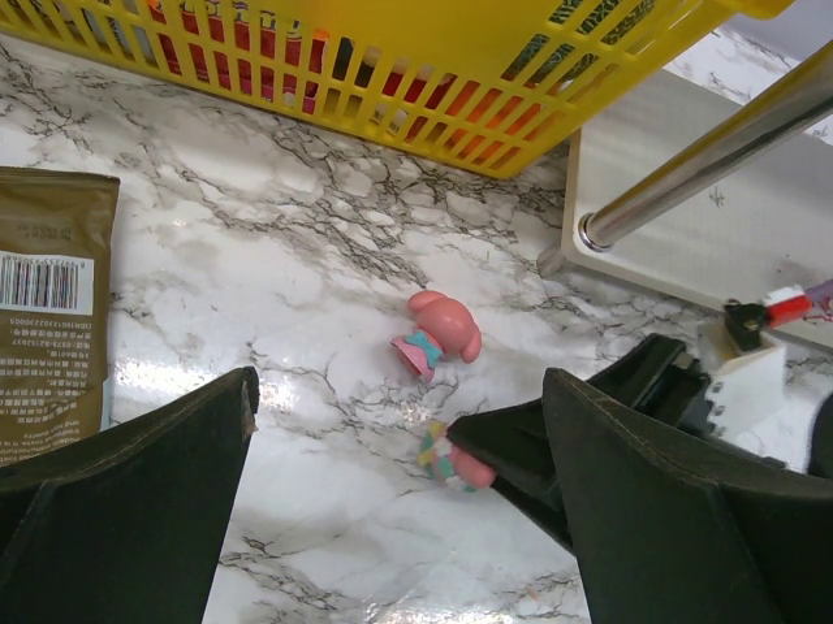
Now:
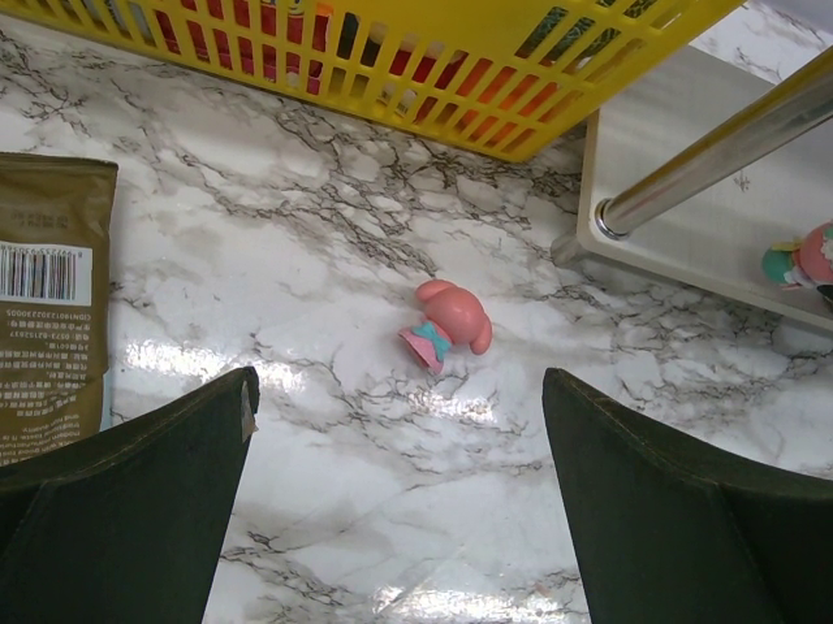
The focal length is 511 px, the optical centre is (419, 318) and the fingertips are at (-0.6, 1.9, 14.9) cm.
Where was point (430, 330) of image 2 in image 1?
[422, 339]
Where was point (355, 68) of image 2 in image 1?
[350, 89]
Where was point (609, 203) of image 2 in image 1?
[592, 217]
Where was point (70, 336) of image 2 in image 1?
[72, 344]
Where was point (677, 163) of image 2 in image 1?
[654, 178]
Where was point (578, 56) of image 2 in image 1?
[560, 79]
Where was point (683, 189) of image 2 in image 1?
[661, 203]
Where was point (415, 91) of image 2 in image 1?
[407, 111]
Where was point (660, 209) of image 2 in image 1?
[640, 223]
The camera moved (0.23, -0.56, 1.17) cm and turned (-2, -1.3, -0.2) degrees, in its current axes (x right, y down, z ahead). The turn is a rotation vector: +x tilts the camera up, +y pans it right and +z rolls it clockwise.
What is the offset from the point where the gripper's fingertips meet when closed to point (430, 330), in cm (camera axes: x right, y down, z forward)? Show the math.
In image 1: (422, 339)
Lens distortion: small
With the camera's turn undone = (422, 339) rotated by (2, 1.3, 0.2) degrees = (434, 321)
Shift in y = 321 - 330 = -9 px, too small to triangulate
Depth ≈ 32.7 cm
Right of the camera = (x - centre x) × depth / focal length = (430 - 419) × 32.7 / 511 = 0.7 cm
Down from the camera = (y - centre y) × depth / focal length = (330 - 318) × 32.7 / 511 = 0.8 cm
Offset = (right, down, depth) - fingertips = (0.7, 0.8, 32.7) - (-0.6, 1.9, 14.9) = (1.3, -1.1, 17.8) cm
Between the fingers? no
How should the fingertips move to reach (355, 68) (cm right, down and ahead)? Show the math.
In image 1: (350, 89)
Lens distortion: small
With the camera's turn undone = (350, 89) rotated by (2, 1.3, 0.2) degrees = (362, 68)
Shift in x = 362 - 355 = 7 px, too small to triangulate
Depth ≈ 31.2 cm
Right of the camera = (x - centre x) × depth / focal length = (355 - 419) × 31.2 / 511 = -3.9 cm
Down from the camera = (y - centre y) × depth / focal length = (68 - 318) × 31.2 / 511 = -15.3 cm
Offset = (right, down, depth) - fingertips = (-3.9, -15.3, 31.2) - (-0.6, 1.9, 14.9) = (-3.3, -17.2, 16.3) cm
Between the fingers? no
